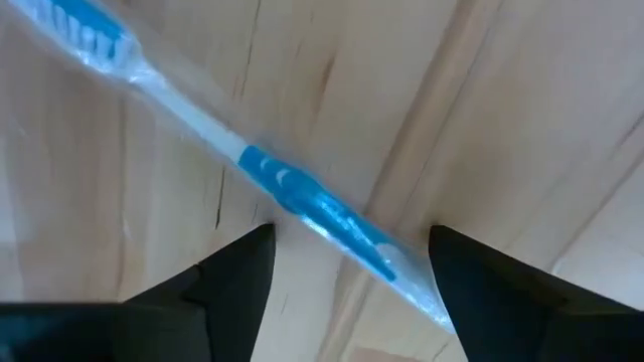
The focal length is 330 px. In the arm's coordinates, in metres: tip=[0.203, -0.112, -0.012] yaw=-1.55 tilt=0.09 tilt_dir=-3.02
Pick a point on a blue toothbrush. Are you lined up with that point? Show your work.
Blue toothbrush: pixel (293, 194)
Spot straight below the gripper: (354, 237)
Error right in the picture: about -0.020 m
Error up in the picture: about 0.016 m
Picture right, in the arm's axes = (cos(yaw), sin(yaw)) = (cos(-1.55), sin(-1.55)) = (0.021, -1.000)
Picture up, in the arm's axes = (-sin(yaw), cos(yaw)) = (1.000, 0.021)
Move = error right * picture right + error up * picture up = -0.020 * (0.021, -1.000) + 0.016 * (1.000, 0.021) = (0.016, 0.020) m
Goal = tip + move = (0.203, -0.112) + (0.016, 0.020) = (0.219, -0.092) m
Length of the move = sqrt(0.016^2 + 0.020^2) = 0.026 m
Lined up (within 0.02 m)? 0.026 >= 0.02, so no
